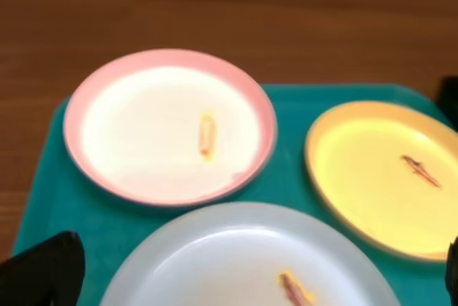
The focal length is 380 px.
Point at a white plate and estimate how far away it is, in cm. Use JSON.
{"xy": [170, 126], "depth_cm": 36.4}
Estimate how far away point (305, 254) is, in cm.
28.2
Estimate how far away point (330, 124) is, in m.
0.40
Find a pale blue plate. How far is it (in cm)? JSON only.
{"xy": [253, 274], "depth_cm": 26.7}
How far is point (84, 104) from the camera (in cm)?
34.1
